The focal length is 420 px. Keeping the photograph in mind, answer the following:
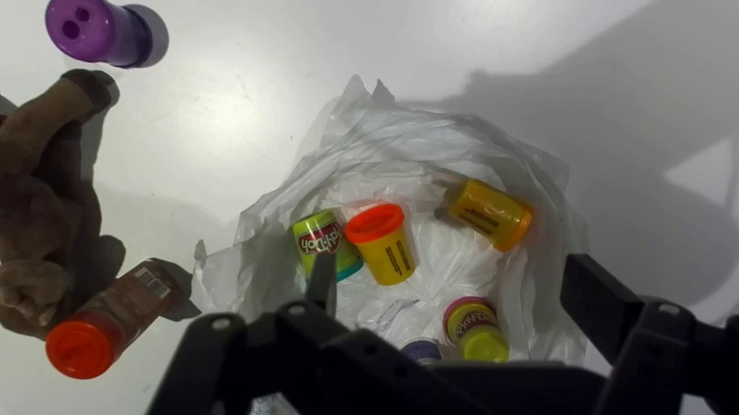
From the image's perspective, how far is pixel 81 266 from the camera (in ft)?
1.232

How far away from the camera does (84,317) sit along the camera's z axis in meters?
0.281

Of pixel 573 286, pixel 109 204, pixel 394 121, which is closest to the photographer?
pixel 573 286

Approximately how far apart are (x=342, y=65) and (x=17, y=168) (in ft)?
0.797

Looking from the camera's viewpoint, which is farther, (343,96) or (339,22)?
(339,22)

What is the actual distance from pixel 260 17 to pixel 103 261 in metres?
0.252

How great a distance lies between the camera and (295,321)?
11.0 centimetres

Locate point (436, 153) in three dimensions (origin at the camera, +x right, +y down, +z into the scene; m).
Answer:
(0.045, -0.040, 0.294)

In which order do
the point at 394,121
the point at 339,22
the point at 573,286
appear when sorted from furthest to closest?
the point at 339,22
the point at 394,121
the point at 573,286

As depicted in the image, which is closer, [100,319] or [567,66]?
[100,319]

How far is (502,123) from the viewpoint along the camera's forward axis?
0.360m

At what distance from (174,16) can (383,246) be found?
0.244 meters

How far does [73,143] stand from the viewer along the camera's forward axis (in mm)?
339

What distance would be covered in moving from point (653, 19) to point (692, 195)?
6.27 inches

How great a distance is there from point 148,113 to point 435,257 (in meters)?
0.272

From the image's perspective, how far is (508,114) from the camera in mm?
358

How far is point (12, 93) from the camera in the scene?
0.342 meters

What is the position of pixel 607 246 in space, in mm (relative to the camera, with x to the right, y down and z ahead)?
(217, 34, 392)

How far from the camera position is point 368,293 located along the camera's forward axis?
15.19 inches

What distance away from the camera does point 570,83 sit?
0.354 meters

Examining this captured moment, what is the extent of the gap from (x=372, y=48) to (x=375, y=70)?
1.8 cm

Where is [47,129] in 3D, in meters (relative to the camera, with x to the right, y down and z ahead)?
(-0.231, -0.057, 0.302)

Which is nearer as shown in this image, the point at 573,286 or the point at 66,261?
the point at 573,286
